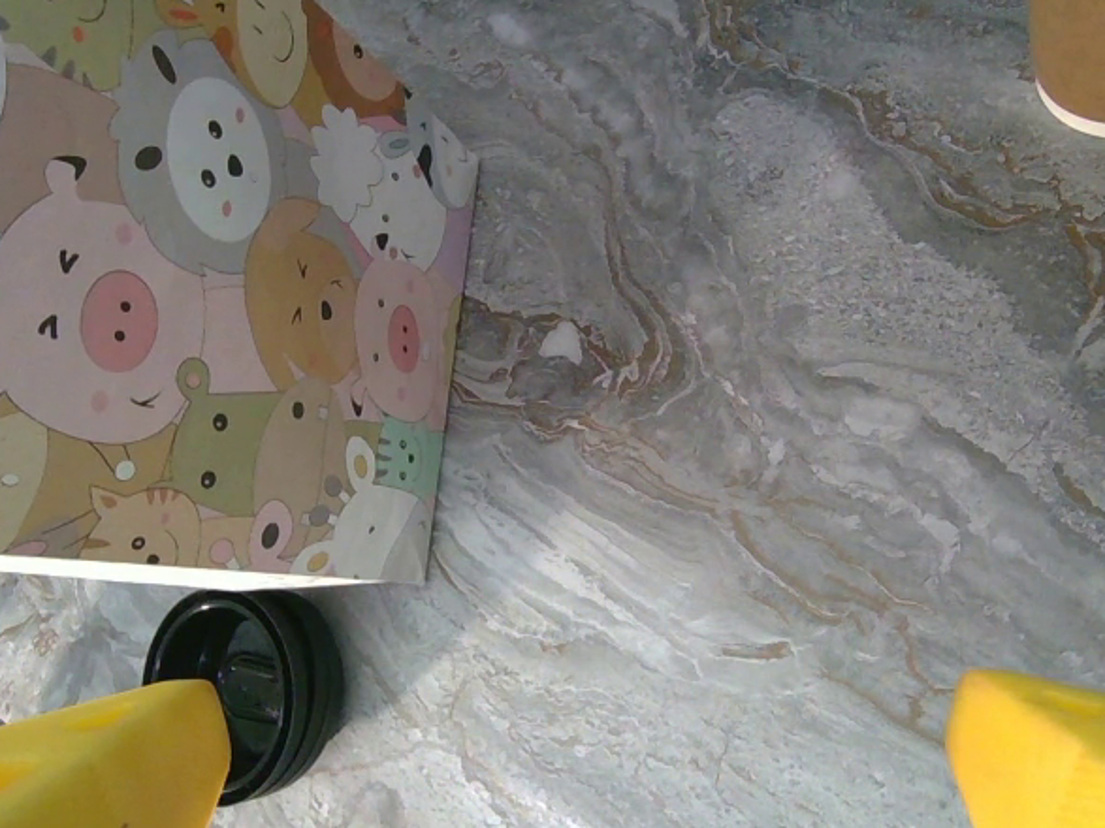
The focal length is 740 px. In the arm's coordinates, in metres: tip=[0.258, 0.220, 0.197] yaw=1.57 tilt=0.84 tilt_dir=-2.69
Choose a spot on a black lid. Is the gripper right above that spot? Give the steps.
Black lid: pixel (266, 650)
Where the gripper would land: (825, 671)
Gap right in the picture ≈ -0.233 m
Gap up in the picture ≈ 0.012 m
Picture right, in the arm's axes = (cos(yaw), sin(yaw)) = (cos(1.57), sin(1.57)) = (0.001, 1.000)
Picture up, in the arm's axes = (-sin(yaw), cos(yaw)) = (-1.000, 0.001)
Move = gap right * picture right + gap up * picture up = -0.233 * (0.001, 1.000) + 0.012 * (-1.000, 0.001) = (-0.012, -0.233) m
New position = tip + move = (0.258, 0.220) + (-0.012, -0.233) = (0.246, -0.013) m
Length of the move = sqrt((-0.012)^2 + (-0.233)^2) = 0.233 m
Lined up (within 0.02 m)? 0.233 >= 0.02, so no
